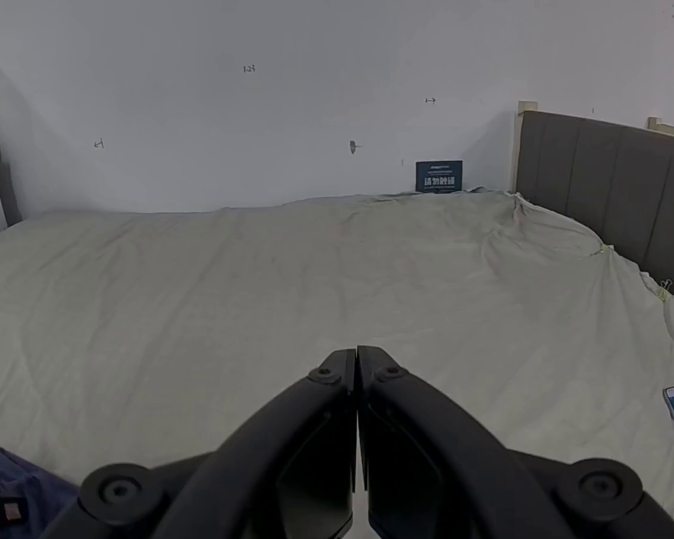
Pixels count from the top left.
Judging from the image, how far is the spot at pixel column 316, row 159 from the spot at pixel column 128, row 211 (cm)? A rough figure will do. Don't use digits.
Seventy-eight centimetres
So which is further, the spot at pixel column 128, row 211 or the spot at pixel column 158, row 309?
The spot at pixel column 128, row 211
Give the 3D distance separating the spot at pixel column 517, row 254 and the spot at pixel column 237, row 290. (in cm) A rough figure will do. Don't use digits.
Fifty-nine centimetres
